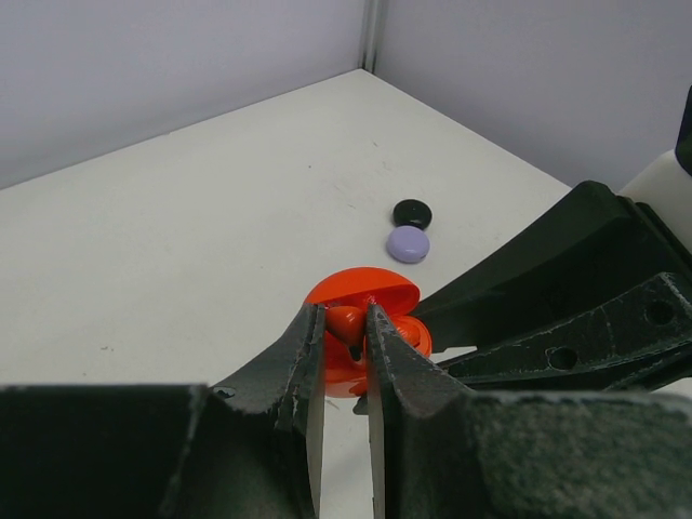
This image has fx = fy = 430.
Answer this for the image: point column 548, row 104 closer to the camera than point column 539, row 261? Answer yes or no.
no
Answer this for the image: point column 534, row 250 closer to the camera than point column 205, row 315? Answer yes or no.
yes
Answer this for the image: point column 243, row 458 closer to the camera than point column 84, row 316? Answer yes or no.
yes
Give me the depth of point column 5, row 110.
Estimated at 19in.
